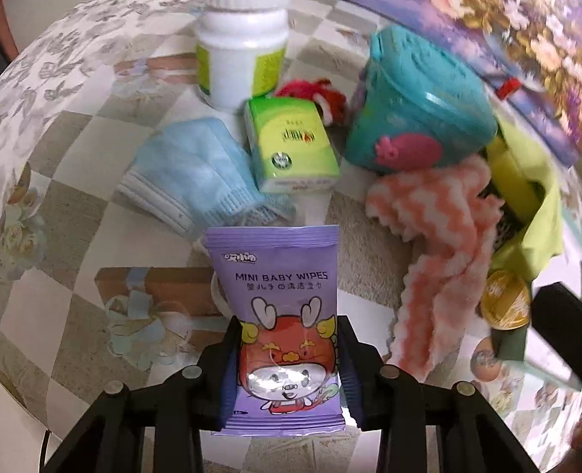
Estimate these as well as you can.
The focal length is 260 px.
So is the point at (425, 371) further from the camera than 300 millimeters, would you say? no
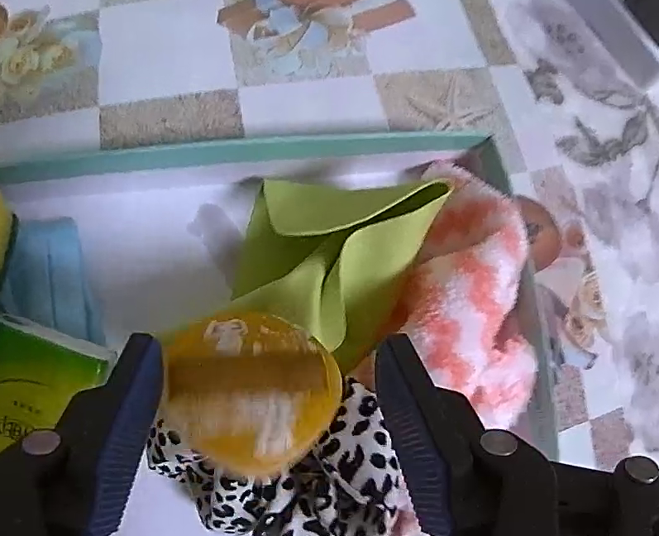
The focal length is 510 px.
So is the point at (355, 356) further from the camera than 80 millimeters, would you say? yes
